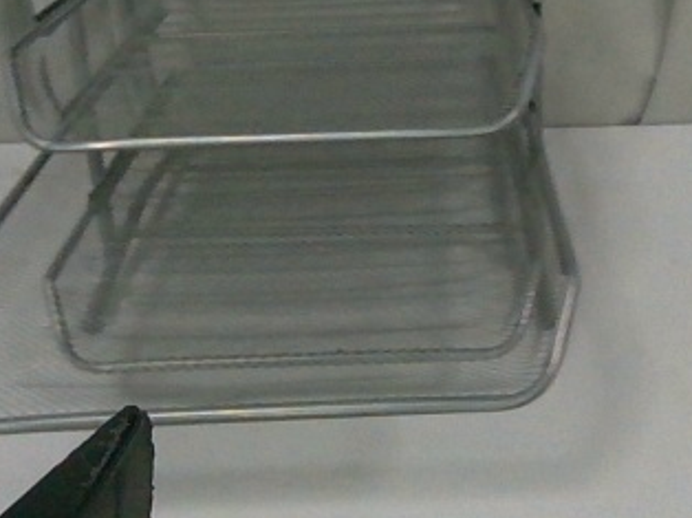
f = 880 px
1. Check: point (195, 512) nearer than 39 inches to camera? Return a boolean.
True
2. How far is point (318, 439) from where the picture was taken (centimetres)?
46.6 centimetres
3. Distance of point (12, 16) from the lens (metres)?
0.695 metres
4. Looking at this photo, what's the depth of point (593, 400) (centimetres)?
47.8 centimetres
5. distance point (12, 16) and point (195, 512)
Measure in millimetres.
450 millimetres
